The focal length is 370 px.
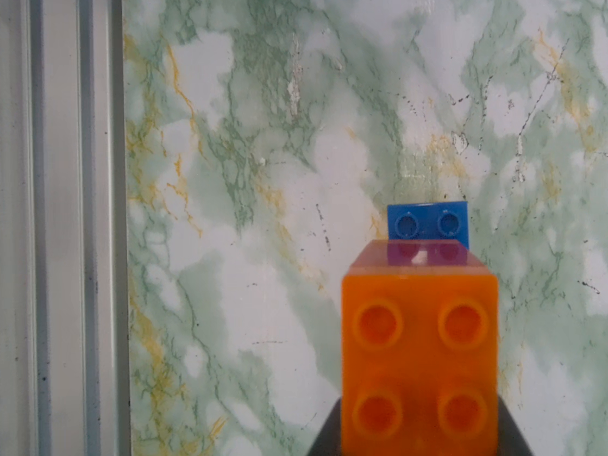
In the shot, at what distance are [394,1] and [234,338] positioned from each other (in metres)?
0.209

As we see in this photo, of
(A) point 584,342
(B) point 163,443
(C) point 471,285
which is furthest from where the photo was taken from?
(B) point 163,443

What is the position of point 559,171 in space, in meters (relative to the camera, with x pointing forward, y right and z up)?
(0.183, 0.149, 0.031)

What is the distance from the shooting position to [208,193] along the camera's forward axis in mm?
239

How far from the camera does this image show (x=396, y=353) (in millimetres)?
70

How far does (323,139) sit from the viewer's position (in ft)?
0.718

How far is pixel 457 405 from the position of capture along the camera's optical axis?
6.7 cm

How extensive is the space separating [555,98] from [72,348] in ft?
1.046

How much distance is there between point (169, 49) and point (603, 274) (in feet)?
0.942

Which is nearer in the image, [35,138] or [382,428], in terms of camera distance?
[382,428]

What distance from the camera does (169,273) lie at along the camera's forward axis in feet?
0.811

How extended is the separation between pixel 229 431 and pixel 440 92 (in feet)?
0.747

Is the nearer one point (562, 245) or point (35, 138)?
point (562, 245)

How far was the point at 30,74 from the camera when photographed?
0.857ft

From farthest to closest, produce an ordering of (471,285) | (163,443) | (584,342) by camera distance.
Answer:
(163,443) > (584,342) > (471,285)

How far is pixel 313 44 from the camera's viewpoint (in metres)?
0.217

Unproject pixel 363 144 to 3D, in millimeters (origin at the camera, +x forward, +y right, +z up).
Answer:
(213, 36, 46)

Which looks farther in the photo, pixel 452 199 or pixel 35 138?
pixel 35 138

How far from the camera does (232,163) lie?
0.767ft

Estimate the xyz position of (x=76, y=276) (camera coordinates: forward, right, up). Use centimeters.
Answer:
(26.2, -12.8, -2.5)

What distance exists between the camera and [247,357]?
23.8 centimetres

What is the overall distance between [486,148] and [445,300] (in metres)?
0.159

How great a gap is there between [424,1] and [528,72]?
0.240 feet
